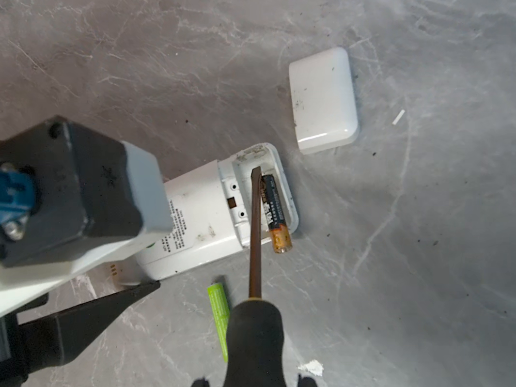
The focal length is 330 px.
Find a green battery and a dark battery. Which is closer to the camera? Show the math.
Green battery: at (216, 291), depth: about 20.0 cm
Dark battery: at (280, 237), depth: about 17.6 cm
Depths: 17.6 < 20.0
Closer: dark battery
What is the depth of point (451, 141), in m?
0.165
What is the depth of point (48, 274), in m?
0.098
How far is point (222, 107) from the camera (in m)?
0.228
